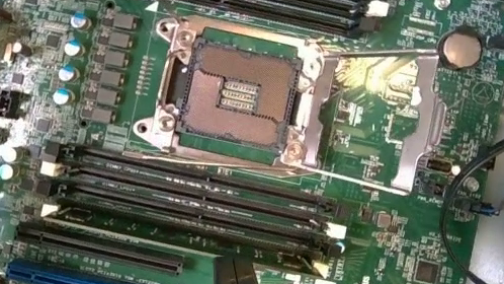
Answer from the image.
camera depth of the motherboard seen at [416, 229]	21.8 cm
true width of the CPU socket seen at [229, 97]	5.9 cm
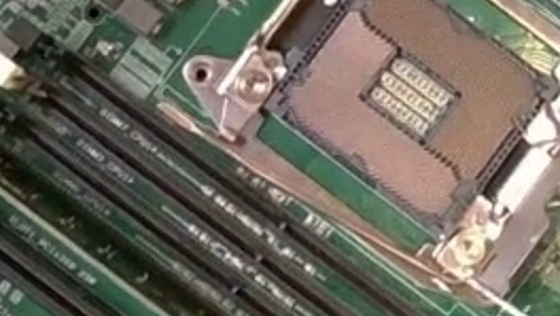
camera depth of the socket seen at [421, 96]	22.2 cm
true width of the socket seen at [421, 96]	5.6 cm
